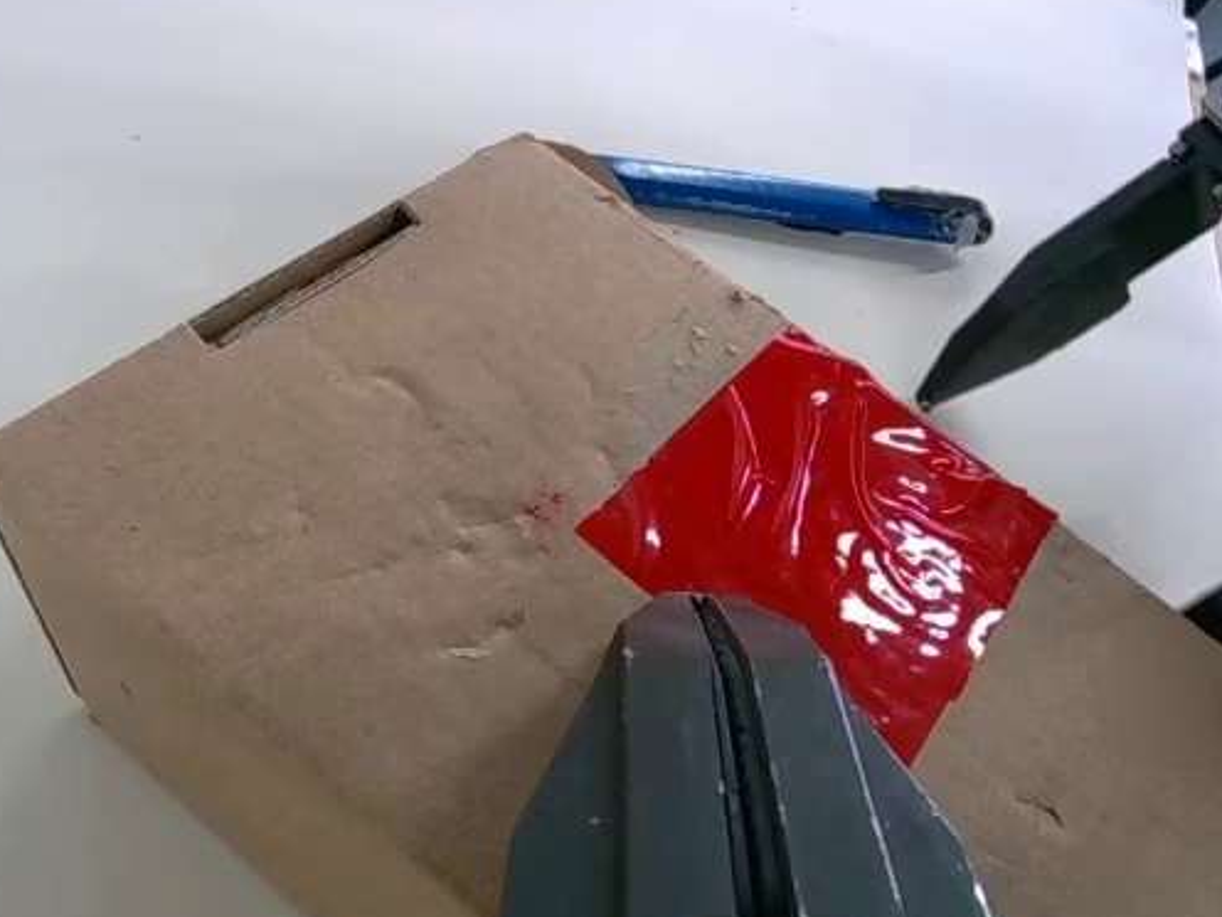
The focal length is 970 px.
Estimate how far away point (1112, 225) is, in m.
0.188
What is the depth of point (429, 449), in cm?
11.0
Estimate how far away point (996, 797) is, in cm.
10.7
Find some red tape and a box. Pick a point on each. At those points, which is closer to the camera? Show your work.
Red tape: pixel (811, 499), depth ≈ 12.0 cm
Box: pixel (306, 573), depth ≈ 9.8 cm
Depths: 9.8 < 12.0
Closer to the camera: box
